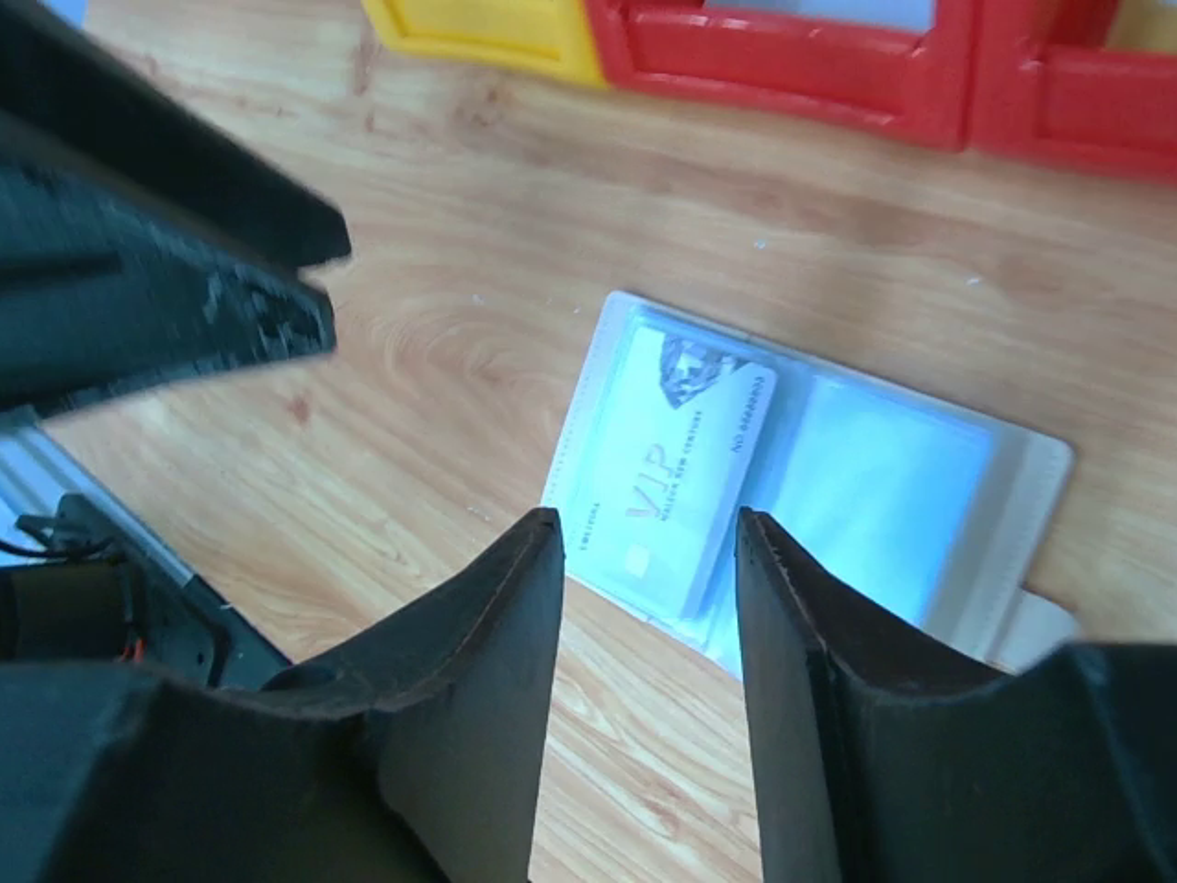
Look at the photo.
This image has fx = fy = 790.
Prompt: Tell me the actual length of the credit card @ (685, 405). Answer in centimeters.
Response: Roughly 9.1 centimeters.

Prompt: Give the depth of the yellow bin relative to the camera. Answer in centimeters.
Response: Roughly 26.7 centimeters.

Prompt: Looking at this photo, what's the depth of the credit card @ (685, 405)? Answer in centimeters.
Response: Roughly 25.9 centimeters.

